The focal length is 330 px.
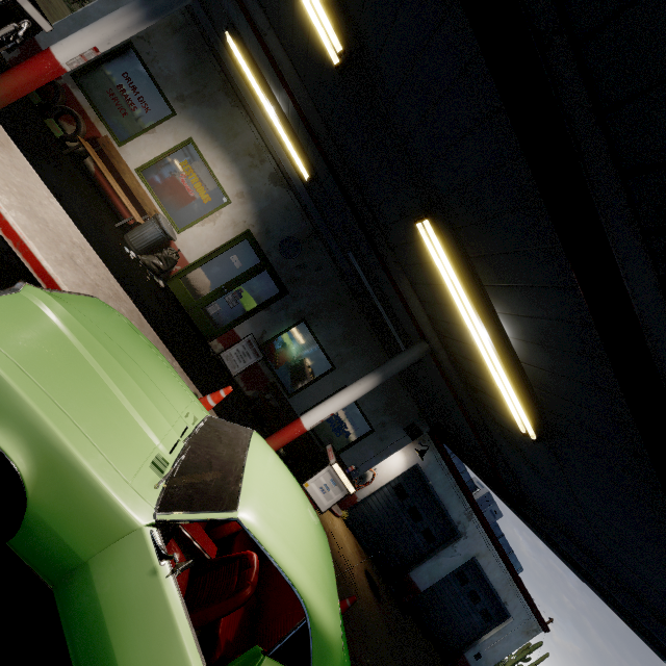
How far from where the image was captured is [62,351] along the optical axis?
93.9 inches

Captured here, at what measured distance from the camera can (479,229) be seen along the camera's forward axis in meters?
3.02

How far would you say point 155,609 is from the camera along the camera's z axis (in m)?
1.94

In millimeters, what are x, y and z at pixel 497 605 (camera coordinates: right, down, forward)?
(6501, 10726, 13125)

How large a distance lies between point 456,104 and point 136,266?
719 cm

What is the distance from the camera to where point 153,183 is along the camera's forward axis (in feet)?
26.8

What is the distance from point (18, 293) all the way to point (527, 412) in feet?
16.6

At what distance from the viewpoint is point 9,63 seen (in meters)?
7.36

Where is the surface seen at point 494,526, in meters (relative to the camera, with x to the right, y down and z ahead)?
(6.72, 8.02, 13.83)

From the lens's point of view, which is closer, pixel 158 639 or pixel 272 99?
pixel 158 639

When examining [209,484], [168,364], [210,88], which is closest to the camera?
[209,484]

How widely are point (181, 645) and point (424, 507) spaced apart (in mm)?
11740

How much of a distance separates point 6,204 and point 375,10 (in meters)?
4.64

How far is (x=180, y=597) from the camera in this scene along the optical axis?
6.64ft

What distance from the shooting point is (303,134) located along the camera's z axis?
6.12m

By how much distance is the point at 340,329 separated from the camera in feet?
30.8

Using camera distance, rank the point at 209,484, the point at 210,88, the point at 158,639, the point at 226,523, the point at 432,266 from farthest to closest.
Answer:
the point at 210,88 > the point at 432,266 > the point at 226,523 > the point at 209,484 > the point at 158,639

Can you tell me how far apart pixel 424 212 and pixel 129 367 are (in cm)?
316

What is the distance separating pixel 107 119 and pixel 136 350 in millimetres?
7686

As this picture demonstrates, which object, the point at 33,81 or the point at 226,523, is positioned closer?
the point at 226,523

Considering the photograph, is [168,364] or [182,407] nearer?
[182,407]

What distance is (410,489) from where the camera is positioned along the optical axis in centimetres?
1174

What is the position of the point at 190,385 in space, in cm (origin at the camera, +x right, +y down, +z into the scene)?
(-252, 93, 591)
